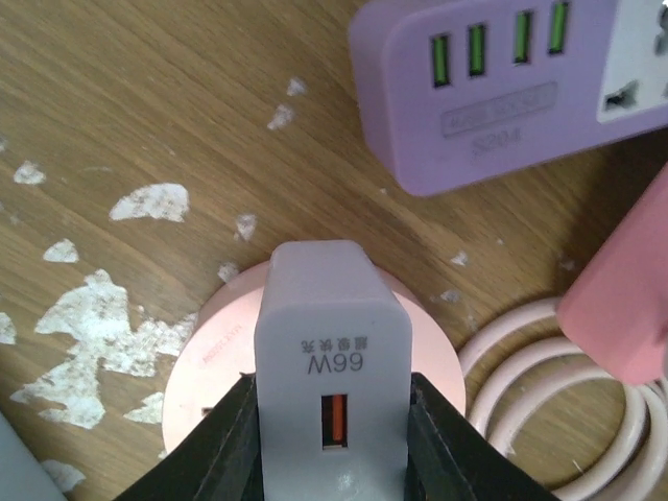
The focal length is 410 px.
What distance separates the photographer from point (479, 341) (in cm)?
16.2

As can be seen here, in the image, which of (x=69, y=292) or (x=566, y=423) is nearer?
(x=69, y=292)

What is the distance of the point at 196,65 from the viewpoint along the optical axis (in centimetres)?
13.1

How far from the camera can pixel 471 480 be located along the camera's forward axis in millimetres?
54

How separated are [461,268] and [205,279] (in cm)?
9.6

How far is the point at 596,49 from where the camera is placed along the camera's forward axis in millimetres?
106

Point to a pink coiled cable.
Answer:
(522, 418)

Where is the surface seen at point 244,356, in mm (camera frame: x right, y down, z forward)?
(-27, 31, 126)

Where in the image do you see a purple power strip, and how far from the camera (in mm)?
(501, 84), 106 mm

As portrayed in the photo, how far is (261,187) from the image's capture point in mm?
142

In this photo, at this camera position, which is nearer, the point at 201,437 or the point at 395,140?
the point at 201,437

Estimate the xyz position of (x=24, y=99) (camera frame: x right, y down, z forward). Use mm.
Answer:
(-97, -49, 127)

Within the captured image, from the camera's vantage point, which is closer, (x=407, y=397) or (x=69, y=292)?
(x=407, y=397)

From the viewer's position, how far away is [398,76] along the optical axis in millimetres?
100

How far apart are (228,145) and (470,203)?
8.9 centimetres

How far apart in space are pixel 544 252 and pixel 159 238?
0.474ft

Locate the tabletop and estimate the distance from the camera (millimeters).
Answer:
(125,95), 130 millimeters

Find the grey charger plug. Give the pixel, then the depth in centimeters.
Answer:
[333,346], 7.1 centimeters

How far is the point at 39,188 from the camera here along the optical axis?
0.134m

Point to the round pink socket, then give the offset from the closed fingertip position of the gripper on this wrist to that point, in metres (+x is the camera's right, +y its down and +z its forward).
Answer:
(215, 349), offset (-0.036, -0.005, 0.029)

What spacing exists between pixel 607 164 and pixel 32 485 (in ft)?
0.803

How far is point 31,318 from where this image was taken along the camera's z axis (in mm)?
143
